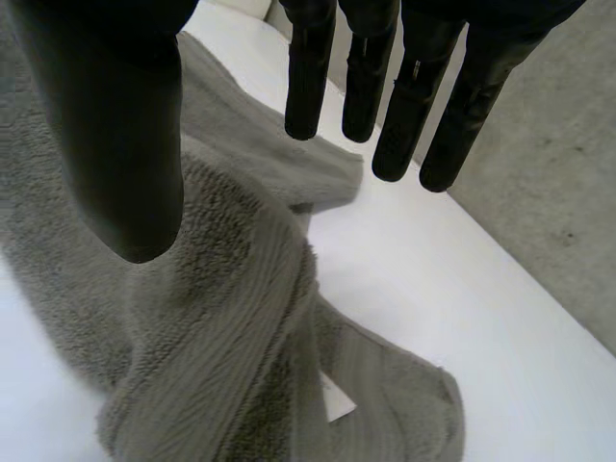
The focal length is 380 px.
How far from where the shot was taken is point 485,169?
0.593m

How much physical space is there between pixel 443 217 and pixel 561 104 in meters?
0.219

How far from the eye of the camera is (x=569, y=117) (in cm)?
51.0

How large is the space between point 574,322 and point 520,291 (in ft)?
0.312

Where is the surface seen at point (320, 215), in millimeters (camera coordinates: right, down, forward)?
(16, -13, 400)

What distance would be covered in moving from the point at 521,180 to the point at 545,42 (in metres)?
0.191

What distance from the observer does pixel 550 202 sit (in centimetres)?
53.7

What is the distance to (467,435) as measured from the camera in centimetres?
28.1

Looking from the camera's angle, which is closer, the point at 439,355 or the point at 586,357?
the point at 439,355

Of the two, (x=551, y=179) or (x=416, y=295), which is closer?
(x=416, y=295)

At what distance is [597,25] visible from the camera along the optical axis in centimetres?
48.0

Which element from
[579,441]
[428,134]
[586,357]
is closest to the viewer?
[579,441]

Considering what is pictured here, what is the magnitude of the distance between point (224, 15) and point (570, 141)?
25.51 inches

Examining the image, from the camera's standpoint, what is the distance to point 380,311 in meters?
0.344

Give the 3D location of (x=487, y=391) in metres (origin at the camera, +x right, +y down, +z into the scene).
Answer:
(0.158, 0.142, 0.326)

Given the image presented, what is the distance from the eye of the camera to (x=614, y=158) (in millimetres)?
481

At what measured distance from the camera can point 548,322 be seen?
0.477m

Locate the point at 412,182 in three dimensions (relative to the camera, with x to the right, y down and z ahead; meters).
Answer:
(0.165, -0.070, 0.582)

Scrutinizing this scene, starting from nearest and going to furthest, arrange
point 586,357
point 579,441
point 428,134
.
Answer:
1. point 579,441
2. point 586,357
3. point 428,134

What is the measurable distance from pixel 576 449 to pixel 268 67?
2.071 feet

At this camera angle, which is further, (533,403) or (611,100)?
(611,100)

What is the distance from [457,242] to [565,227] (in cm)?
16.0

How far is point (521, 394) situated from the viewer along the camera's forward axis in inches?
13.54
